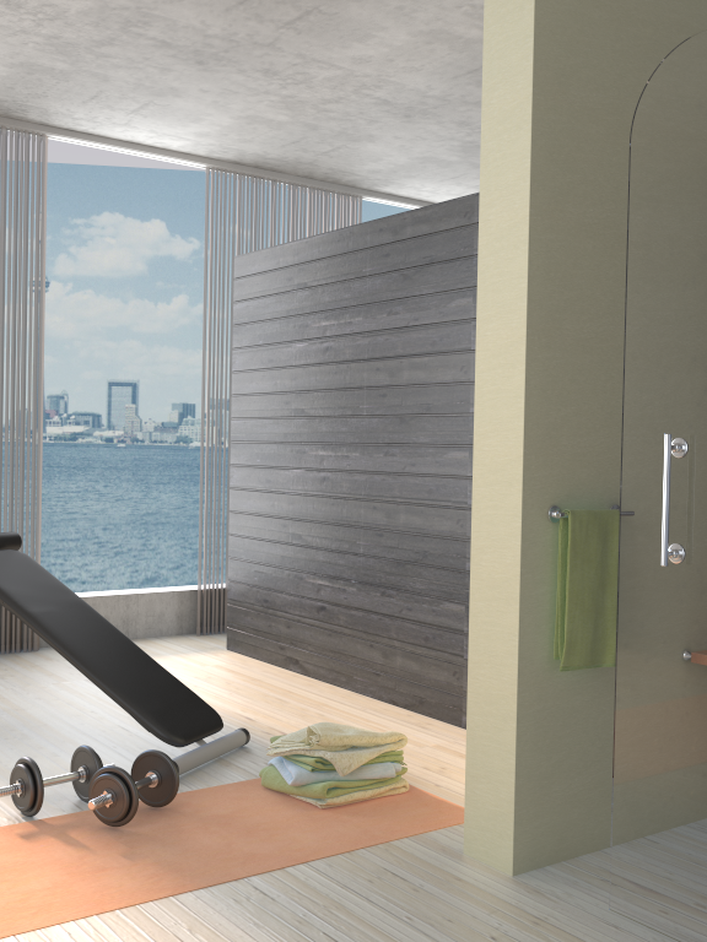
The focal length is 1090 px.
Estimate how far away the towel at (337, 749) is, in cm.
357.9
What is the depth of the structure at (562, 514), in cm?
296.4
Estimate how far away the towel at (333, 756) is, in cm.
360.7
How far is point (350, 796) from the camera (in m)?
3.546
